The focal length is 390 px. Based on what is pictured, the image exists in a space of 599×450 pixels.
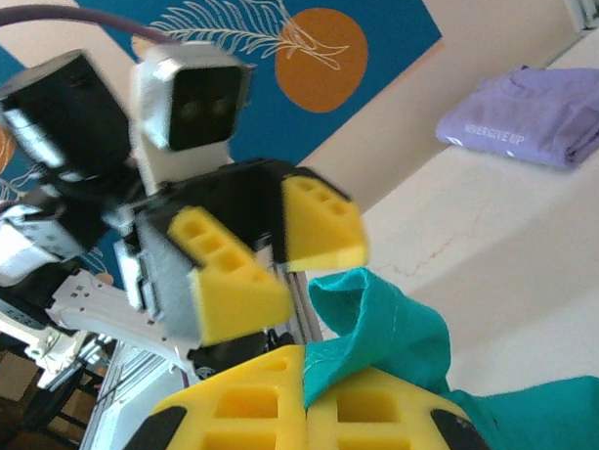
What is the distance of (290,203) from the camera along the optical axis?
0.21 m

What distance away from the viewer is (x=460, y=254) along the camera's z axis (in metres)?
0.48

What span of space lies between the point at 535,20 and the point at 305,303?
64.1 cm

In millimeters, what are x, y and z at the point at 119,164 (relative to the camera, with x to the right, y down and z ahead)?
(-110, -37, 236)

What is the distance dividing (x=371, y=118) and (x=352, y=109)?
0.136 ft

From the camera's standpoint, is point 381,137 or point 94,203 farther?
point 381,137

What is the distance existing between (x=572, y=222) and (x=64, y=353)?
4.396ft

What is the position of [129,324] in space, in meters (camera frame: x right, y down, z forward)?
(-0.195, 0.114, 0.438)

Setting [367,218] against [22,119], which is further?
[367,218]

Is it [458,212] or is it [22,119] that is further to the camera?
[458,212]

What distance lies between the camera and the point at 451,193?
56.9 centimetres

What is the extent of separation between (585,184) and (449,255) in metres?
0.17

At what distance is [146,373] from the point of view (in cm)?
85.1

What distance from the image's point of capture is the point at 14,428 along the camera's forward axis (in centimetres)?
232.8

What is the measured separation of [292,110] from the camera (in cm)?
66.1

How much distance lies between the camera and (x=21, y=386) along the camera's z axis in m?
2.50

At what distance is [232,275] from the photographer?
0.478 ft
